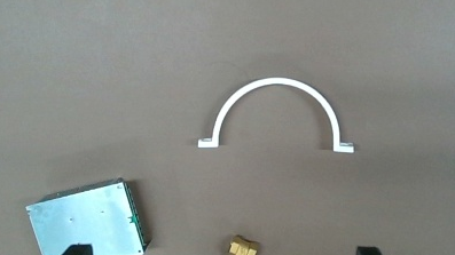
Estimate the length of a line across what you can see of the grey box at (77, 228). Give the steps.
Real size ≈ 13.2 cm
Edge pixels: (37, 238), (136, 215)
Size in pixels = √((136 - 37)² + (238 - 215)²) = 102 px
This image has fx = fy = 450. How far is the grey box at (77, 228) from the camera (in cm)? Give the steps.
Distance from the camera = focal length · real size / size in pixels = 450 · 13.2 / 102 = 58.2 cm
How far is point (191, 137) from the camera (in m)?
0.585
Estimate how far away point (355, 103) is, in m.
0.581
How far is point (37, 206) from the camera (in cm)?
56.0
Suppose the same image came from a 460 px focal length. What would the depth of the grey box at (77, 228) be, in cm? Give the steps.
Distance from the camera = focal length · real size / size in pixels = 460 · 13.2 / 102 = 59.5 cm
